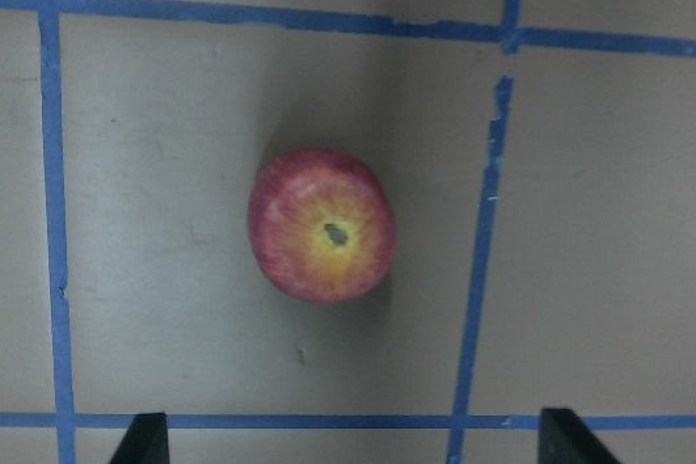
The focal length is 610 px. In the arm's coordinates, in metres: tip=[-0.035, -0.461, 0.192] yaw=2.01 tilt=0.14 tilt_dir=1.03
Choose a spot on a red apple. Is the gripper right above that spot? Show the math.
Red apple: at (320, 222)
Where the gripper would land: (308, 267)
Gap right in the picture ≈ 0.006 m
Gap up in the picture ≈ 0.022 m
Picture right, in the arm's axes = (cos(yaw), sin(yaw)) = (cos(2.01), sin(2.01)) = (-0.425, 0.905)
Picture up, in the arm's axes = (-sin(yaw), cos(yaw)) = (-0.905, -0.425)
Move = gap right * picture right + gap up * picture up = 0.006 * (-0.425, 0.905) + 0.022 * (-0.905, -0.425) = (-0.022, -0.004) m
New position = tip + move = (-0.035, -0.461) + (-0.022, -0.004) = (-0.057, -0.465) m
Distance to move = sqrt((-0.022)^2 + (-0.004)^2) = 0.022 m
Lined up (within 0.02 m)? 0.022 >= 0.02, so no
